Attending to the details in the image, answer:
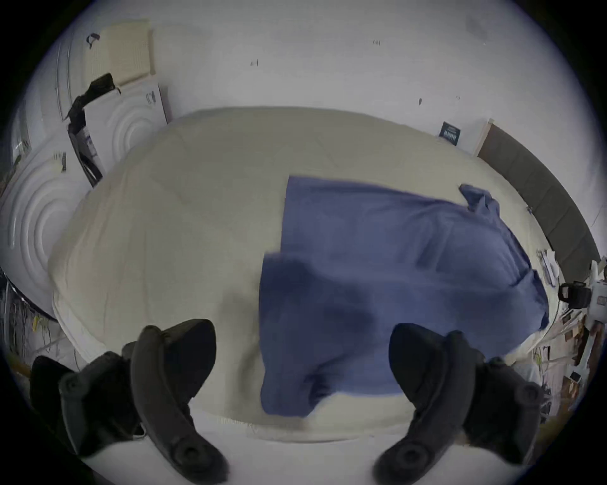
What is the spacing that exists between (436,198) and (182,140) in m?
0.761

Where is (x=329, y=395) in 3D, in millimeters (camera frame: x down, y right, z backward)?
(136, 23, -122)

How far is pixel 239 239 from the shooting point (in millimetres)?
225

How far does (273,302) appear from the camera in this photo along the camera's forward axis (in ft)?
0.575

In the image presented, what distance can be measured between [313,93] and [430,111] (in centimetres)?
73.3

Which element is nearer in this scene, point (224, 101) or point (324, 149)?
point (324, 149)

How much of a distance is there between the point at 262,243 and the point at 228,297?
0.079m

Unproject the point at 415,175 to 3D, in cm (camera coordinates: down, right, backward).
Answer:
(-16.7, 27.4, -36.8)

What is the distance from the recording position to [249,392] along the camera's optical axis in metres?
0.125

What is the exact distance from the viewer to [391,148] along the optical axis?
18.26 inches

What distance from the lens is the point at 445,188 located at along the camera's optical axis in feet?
1.163

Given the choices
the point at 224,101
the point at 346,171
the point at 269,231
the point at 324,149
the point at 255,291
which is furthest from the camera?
the point at 224,101

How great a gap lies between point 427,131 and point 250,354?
4.512 ft

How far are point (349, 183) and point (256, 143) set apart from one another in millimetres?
276

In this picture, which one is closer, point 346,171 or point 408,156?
point 346,171

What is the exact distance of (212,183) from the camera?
294mm

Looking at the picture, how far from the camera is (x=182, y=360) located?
5.2cm

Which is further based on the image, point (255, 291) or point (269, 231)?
point (269, 231)

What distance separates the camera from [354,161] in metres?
0.370

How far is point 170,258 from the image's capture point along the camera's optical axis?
20.1 centimetres

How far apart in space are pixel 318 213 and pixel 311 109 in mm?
854

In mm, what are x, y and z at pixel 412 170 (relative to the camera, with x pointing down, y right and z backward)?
(-189, 280, -385)

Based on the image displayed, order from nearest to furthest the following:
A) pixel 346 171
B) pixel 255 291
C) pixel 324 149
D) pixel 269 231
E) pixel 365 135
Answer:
pixel 255 291
pixel 269 231
pixel 346 171
pixel 324 149
pixel 365 135
